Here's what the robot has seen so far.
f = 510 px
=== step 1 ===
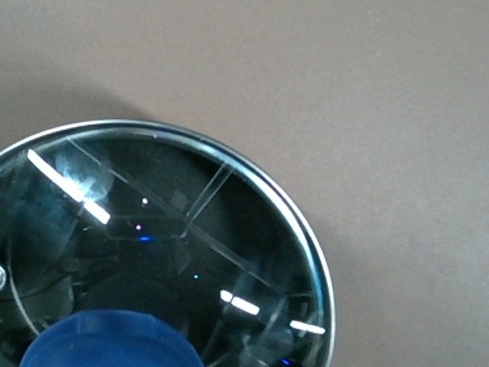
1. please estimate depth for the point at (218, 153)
7.5 in.
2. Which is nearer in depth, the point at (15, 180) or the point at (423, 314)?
The point at (15, 180).
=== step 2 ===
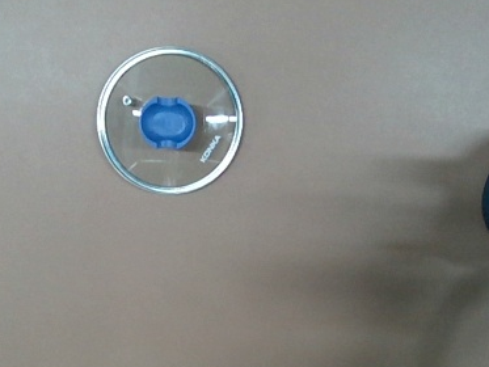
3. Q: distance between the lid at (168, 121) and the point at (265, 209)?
6.5 in.
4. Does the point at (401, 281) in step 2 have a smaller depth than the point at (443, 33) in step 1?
Nope.
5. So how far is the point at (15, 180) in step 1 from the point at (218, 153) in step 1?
3.2 in.
